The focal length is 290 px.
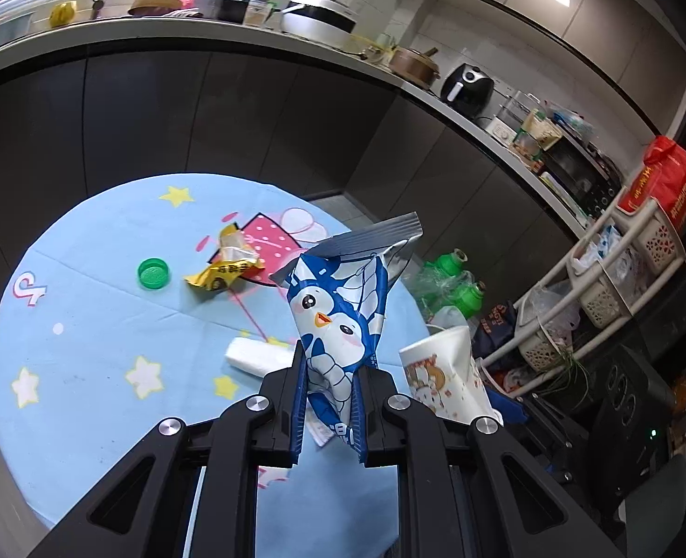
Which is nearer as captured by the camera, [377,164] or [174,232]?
[174,232]

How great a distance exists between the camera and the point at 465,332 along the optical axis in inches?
6.86

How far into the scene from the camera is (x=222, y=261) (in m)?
0.281

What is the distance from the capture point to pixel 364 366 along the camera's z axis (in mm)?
100

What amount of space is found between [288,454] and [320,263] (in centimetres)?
8.9

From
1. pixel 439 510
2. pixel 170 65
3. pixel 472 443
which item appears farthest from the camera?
pixel 170 65

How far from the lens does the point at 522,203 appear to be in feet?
3.597

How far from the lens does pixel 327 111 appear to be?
3.435 feet

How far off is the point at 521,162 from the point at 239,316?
134.6 centimetres

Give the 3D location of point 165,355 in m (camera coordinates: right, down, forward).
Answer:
(-0.165, 0.072, 0.224)

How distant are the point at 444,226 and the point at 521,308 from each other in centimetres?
59.8

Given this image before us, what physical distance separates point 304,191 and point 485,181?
2.947ft

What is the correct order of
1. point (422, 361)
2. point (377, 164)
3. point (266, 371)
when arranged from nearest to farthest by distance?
point (422, 361)
point (266, 371)
point (377, 164)

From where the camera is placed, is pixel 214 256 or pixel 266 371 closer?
pixel 266 371

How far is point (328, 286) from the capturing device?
127 millimetres

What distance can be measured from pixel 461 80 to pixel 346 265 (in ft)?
5.205

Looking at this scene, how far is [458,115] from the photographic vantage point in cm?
111.5

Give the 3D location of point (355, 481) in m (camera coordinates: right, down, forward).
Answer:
(0.014, 0.192, 0.223)

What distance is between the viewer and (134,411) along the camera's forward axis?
0.580ft

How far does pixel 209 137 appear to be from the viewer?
0.752 m

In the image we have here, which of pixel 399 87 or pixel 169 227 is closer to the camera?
pixel 169 227

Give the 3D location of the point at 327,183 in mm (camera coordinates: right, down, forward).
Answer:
(-82, -522, 1510)

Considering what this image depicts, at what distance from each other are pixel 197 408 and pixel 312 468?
116 millimetres
